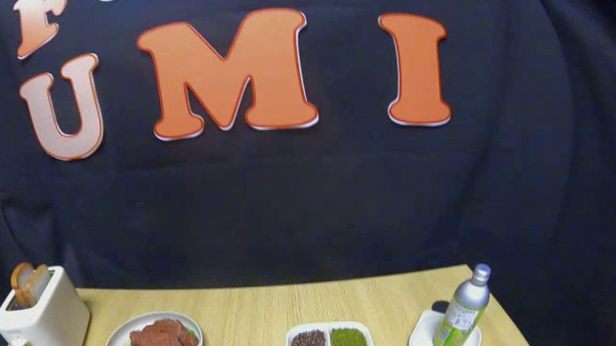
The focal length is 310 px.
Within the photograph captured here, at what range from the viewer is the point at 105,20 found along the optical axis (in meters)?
0.532

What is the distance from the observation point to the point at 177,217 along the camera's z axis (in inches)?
27.10

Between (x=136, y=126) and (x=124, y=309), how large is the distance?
48.3 centimetres

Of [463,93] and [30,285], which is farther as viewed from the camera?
[463,93]

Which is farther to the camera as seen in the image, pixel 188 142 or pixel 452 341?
pixel 188 142

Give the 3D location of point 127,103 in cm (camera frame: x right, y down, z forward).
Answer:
(-38.2, -19.8, 59.7)

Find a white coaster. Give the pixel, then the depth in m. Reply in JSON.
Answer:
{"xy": [428, 340], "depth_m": 0.448}

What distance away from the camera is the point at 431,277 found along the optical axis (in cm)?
64.7

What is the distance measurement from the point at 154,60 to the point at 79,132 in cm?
28.1

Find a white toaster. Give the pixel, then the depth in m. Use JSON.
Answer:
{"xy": [42, 323], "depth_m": 0.308}

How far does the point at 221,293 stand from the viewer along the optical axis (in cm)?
62.2

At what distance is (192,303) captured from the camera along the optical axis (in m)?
0.580

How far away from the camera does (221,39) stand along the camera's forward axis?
1.862ft

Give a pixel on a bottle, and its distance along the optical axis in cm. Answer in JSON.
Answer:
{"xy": [462, 311], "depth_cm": 37.9}

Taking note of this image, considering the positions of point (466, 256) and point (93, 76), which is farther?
point (466, 256)

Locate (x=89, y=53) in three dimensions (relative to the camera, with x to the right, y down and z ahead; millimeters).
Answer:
(-471, -359, 552)

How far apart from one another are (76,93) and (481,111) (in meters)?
0.930

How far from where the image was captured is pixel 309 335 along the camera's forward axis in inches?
18.72

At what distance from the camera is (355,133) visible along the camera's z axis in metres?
0.641

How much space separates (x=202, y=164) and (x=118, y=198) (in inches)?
9.97
